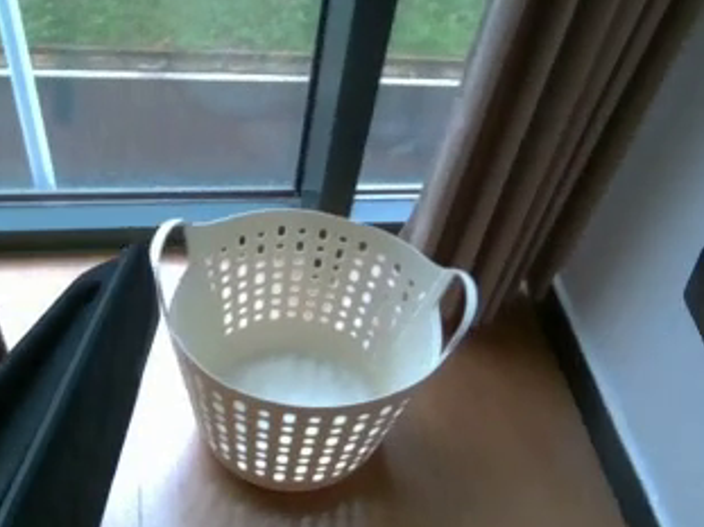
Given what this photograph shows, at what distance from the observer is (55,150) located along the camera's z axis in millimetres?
1457

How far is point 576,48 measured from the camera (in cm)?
103.4

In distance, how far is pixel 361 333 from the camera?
133.1 centimetres

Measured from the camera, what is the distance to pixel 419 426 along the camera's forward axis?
1.300 metres

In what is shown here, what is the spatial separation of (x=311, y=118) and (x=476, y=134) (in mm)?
420

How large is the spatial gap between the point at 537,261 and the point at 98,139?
0.902 meters

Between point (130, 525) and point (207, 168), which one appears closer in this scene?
point (130, 525)

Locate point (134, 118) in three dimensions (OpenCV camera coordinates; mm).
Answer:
(-417, -278, 1442)

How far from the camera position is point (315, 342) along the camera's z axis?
136.1 centimetres

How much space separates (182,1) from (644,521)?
1177 mm

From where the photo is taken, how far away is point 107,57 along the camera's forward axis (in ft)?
4.381

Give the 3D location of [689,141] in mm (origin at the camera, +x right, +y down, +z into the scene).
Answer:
(505, -182, 1090)

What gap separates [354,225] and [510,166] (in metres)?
0.274

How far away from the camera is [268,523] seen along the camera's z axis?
1.139 metres

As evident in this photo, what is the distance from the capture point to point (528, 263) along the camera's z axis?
1426 millimetres

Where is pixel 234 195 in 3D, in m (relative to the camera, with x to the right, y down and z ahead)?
(-0.252, -0.146, 1.615)

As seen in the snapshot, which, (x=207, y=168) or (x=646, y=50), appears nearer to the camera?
(x=646, y=50)

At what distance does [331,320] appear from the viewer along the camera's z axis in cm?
134.9

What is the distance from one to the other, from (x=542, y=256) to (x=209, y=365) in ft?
2.233

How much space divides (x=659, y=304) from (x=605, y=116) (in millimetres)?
311
